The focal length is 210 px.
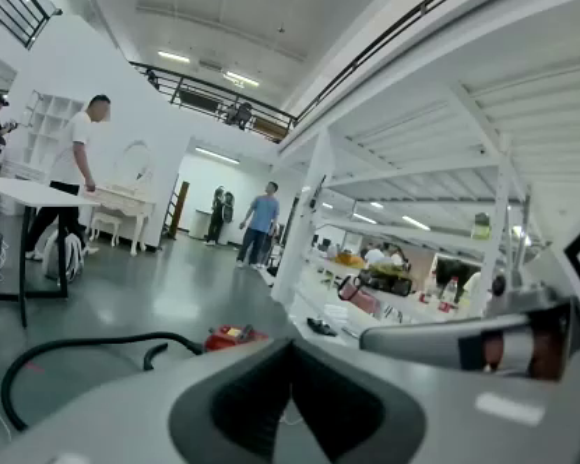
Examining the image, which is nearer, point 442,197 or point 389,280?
point 389,280

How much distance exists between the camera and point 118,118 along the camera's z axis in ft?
8.039

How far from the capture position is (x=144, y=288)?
1776 mm

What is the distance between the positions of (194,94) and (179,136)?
7.686 ft

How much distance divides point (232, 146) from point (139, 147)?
7.661 ft

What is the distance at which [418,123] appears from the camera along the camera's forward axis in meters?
2.198

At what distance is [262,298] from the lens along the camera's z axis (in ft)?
8.673

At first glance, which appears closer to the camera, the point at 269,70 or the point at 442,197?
the point at 442,197

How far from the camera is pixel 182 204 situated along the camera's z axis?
4.269m

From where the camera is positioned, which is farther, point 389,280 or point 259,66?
point 259,66

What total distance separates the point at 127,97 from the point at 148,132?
2.317 feet

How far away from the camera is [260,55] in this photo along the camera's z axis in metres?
5.450

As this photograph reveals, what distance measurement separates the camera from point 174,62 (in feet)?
18.981

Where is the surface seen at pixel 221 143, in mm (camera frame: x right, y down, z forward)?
(-1593, -2085, 4601)

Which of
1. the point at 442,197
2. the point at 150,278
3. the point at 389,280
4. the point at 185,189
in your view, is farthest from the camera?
the point at 185,189

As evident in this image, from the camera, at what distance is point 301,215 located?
2.564 meters

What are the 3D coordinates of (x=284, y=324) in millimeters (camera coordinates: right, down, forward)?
(-55, 961, 2071)

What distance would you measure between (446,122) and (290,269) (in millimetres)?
2573

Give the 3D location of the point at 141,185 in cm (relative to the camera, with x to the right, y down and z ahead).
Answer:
(-222.2, -71.3, 275.1)

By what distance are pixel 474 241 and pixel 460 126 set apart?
1913 mm

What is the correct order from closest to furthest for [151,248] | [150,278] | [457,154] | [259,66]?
1. [150,278]
2. [457,154]
3. [151,248]
4. [259,66]

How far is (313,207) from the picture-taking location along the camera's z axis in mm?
2560

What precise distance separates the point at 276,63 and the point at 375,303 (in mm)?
7256
